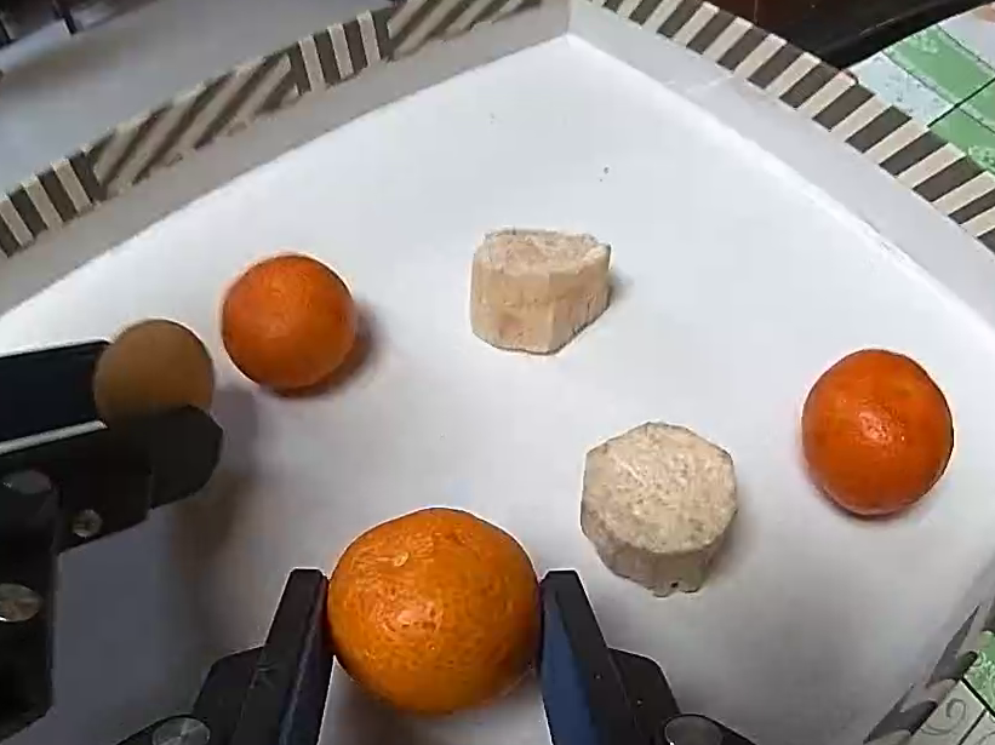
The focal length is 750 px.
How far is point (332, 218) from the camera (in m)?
0.206
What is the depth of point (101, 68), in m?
2.206
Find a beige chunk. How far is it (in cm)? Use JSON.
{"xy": [659, 493], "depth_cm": 12.8}
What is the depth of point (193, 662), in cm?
13.9
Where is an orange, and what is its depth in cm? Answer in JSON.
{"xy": [430, 602], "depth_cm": 10.4}
